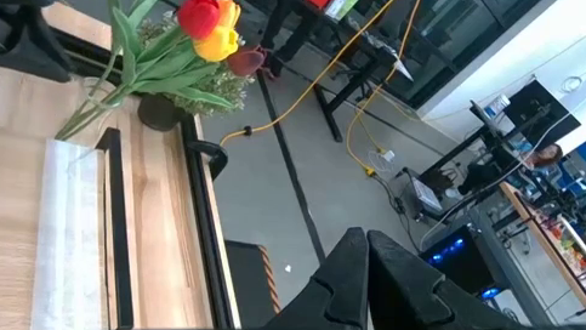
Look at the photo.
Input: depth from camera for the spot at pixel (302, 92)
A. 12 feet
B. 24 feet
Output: A
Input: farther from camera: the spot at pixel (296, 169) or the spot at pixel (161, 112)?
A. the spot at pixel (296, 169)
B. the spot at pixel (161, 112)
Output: A
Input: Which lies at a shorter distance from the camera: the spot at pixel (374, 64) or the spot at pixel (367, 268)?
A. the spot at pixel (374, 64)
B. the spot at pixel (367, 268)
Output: B
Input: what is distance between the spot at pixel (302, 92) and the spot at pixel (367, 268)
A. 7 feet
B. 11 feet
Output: B
